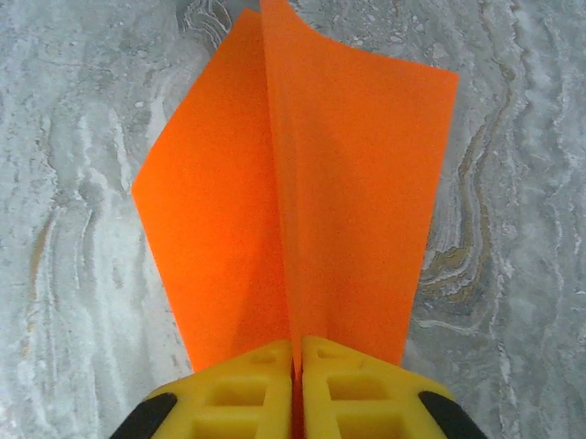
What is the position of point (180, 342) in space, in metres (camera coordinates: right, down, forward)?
(-0.032, 0.034, 0.100)

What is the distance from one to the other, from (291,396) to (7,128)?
0.123 m

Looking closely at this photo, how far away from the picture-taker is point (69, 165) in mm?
115

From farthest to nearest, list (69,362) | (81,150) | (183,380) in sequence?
(81,150)
(69,362)
(183,380)

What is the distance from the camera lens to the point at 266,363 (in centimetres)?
7.6

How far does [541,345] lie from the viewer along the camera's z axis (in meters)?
0.116

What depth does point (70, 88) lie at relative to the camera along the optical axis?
12.6 centimetres

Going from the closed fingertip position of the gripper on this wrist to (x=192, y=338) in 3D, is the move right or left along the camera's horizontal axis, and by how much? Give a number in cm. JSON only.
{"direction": "left", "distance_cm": 2.9}

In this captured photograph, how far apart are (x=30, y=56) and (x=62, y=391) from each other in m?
0.116

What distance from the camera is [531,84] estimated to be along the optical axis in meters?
0.166

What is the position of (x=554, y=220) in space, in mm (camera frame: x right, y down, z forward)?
(101, 0, 137)

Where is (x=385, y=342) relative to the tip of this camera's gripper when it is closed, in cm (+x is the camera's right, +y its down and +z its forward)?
(2.6, 0.2, 1.5)

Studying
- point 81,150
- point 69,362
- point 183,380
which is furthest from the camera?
point 81,150

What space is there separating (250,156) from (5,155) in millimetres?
77

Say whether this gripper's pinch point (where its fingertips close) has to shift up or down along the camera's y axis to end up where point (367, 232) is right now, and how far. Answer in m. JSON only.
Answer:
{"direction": "up", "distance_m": 0.031}

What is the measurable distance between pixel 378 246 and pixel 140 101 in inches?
3.88

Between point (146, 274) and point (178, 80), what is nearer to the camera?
point (146, 274)

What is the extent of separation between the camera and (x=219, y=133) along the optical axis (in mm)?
125

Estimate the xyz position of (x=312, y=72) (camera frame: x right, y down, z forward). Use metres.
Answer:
(0.007, -0.059, 0.142)

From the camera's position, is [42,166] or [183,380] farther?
[42,166]

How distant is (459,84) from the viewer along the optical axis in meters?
0.158

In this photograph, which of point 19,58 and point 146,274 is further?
point 19,58

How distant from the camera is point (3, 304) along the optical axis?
0.315 ft

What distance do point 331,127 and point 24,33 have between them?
11.9cm

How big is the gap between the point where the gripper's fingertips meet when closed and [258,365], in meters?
0.021

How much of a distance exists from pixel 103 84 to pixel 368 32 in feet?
0.375

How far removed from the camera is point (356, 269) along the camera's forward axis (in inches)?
4.50
